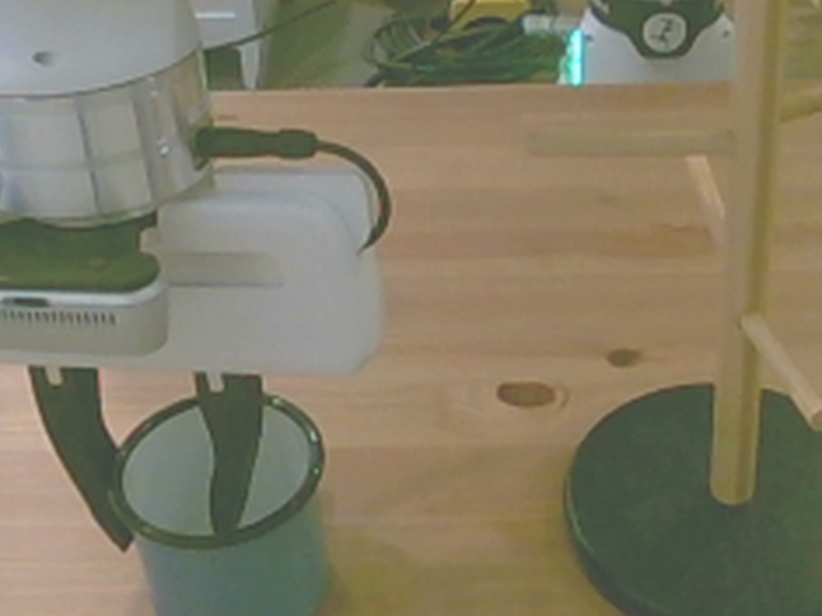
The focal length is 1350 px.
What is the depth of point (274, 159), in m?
0.495
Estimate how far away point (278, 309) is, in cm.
50.3
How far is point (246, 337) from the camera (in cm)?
51.1
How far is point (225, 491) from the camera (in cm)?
55.8
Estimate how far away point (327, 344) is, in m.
0.506
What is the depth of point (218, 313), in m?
0.509
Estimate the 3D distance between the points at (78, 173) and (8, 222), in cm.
5.9
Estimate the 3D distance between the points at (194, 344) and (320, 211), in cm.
8.0
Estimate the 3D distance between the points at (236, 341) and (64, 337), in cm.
7.1
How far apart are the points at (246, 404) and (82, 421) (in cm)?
7.7
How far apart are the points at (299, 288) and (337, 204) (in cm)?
3.4
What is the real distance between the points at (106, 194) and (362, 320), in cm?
10.4
